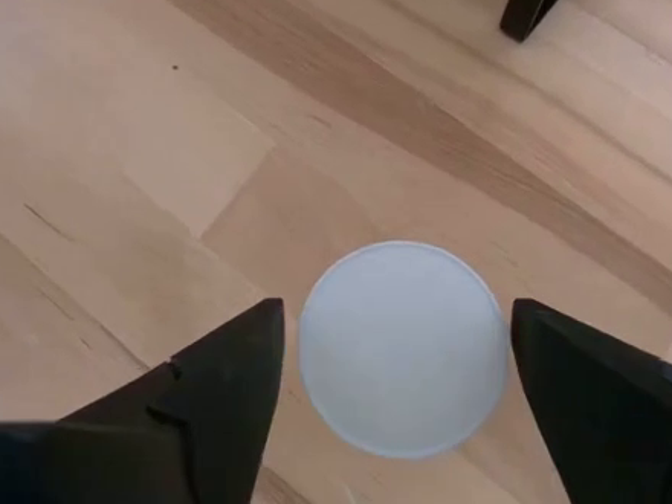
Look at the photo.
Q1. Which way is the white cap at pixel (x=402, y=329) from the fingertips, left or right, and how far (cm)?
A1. Left by 0.1 centimeters

